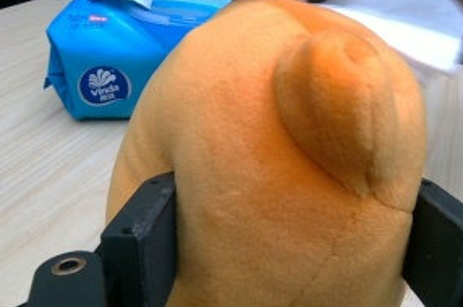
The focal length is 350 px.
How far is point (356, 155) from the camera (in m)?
0.07
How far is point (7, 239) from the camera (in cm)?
18.4
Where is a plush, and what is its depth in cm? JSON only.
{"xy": [276, 189], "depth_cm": 7.2}
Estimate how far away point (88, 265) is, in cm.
6.2
